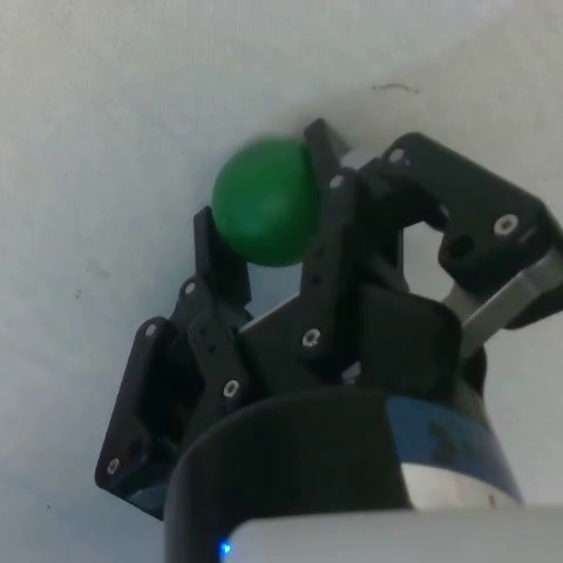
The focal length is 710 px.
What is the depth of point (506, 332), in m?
0.319
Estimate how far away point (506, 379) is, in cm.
33.9
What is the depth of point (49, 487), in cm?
38.7
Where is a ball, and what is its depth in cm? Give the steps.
Pixel: (266, 203)
Edges: (265, 138), (265, 265)
Size in pixels = 265 - 138 = 127 px
True size ≈ 4.4 cm
Depth = focal length · true size / size in pixels = 710 · 4.4 / 127 = 24.6 cm
